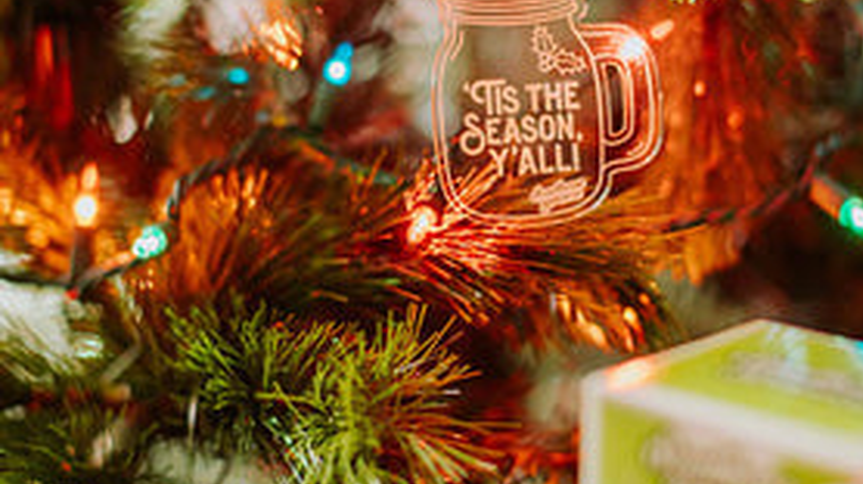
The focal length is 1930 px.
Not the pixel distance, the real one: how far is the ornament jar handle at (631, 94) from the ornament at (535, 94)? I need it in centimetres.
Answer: Around 3.0 centimetres.
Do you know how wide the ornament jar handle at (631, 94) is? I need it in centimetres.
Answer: About 1.6 centimetres across.
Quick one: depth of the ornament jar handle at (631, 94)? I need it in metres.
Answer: About 0.543 metres.
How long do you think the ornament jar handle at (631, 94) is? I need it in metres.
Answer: It measures roughly 0.041 metres.
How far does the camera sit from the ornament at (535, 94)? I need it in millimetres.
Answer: Around 530 millimetres.
